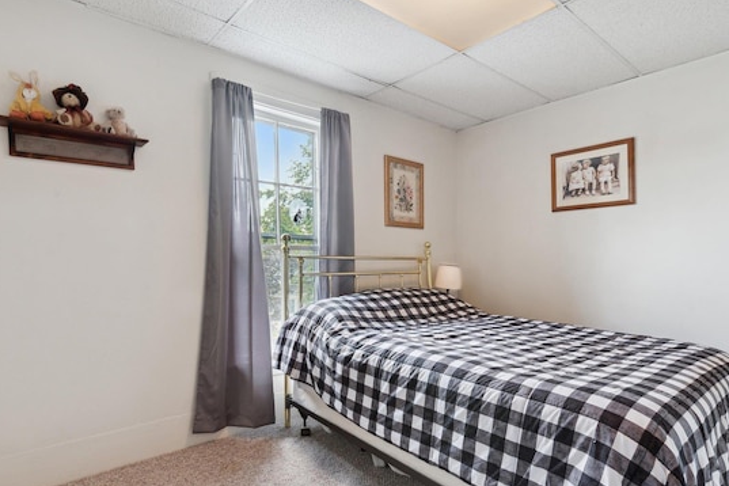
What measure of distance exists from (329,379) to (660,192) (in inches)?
101

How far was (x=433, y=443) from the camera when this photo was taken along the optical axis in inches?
61.7

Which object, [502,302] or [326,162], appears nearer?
[326,162]

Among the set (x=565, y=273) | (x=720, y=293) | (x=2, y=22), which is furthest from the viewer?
(x=565, y=273)

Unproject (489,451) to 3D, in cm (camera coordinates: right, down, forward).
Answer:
(43, 72, 138)

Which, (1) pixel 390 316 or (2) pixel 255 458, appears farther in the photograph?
(1) pixel 390 316

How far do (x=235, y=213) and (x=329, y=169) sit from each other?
82 cm

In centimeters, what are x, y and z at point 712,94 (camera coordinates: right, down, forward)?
(220, -94, 265)

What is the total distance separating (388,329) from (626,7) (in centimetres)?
210

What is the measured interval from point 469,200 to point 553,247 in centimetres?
94

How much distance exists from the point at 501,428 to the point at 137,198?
213 cm

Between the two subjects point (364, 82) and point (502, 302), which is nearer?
point (364, 82)

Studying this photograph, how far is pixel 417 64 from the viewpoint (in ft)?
9.03

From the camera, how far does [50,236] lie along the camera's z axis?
6.54 ft

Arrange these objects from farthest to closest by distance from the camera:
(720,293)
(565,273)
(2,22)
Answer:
1. (565,273)
2. (720,293)
3. (2,22)

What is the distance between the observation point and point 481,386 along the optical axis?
1499 millimetres

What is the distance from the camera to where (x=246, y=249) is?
2.53 meters

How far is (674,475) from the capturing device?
106 cm

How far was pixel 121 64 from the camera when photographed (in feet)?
7.36

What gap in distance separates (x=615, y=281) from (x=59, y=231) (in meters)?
3.53

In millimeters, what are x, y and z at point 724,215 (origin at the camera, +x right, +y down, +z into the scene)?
(2243, -169, 2576)

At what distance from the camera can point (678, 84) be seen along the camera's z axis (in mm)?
2772

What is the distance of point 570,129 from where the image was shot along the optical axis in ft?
10.8
